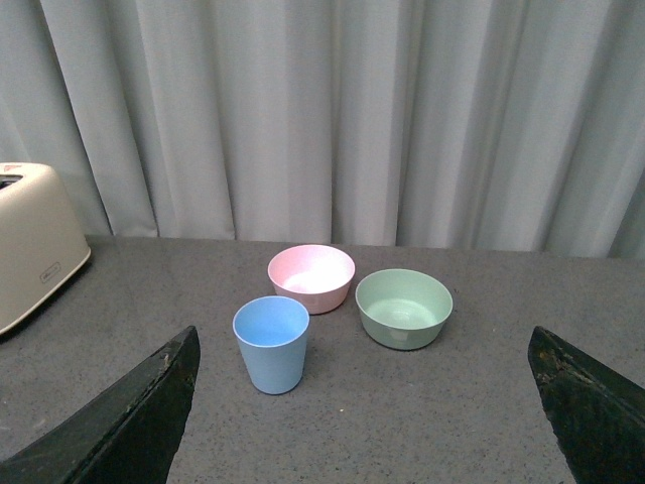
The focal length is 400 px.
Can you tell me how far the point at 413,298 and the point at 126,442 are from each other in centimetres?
50.0

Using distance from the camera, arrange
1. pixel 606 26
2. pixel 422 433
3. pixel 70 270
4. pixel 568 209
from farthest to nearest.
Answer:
pixel 568 209
pixel 70 270
pixel 606 26
pixel 422 433

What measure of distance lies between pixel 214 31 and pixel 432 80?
32.1cm

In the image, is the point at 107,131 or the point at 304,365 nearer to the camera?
the point at 304,365

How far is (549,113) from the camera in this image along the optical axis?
58.4 cm

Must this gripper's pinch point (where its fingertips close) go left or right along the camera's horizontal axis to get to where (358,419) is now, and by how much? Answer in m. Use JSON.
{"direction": "right", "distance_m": 0.027}

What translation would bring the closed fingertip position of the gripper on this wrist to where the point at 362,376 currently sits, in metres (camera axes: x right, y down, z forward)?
(0.036, 0.122, 0.347)

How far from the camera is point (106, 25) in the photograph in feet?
1.80

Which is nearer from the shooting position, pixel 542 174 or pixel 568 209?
pixel 542 174

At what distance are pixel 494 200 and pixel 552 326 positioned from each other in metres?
0.25

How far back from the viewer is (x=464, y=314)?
1.777ft

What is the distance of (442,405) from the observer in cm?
41.4

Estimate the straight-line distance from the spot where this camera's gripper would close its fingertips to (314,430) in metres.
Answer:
0.33

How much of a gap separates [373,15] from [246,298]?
419 millimetres

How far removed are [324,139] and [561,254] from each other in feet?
1.56

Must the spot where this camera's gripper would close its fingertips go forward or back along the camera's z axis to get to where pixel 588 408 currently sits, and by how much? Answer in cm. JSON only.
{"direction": "back", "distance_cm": 2.1}

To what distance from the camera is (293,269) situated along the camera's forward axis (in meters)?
0.60

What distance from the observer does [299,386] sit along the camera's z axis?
17.14 inches

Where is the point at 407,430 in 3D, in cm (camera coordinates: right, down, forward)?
(8.3, 17.9, 39.0)

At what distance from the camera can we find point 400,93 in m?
0.57

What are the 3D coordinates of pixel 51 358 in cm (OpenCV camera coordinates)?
(-32.5, 13.4, 47.7)

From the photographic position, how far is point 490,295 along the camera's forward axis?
1.890 ft

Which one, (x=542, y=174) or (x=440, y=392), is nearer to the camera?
(x=440, y=392)

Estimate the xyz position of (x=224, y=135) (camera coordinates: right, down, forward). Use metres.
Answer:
(-0.156, -0.176, 0.633)

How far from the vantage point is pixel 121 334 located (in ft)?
1.68

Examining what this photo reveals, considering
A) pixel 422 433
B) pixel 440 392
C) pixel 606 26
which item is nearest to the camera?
pixel 422 433

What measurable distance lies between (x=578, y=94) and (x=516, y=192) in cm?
16.7
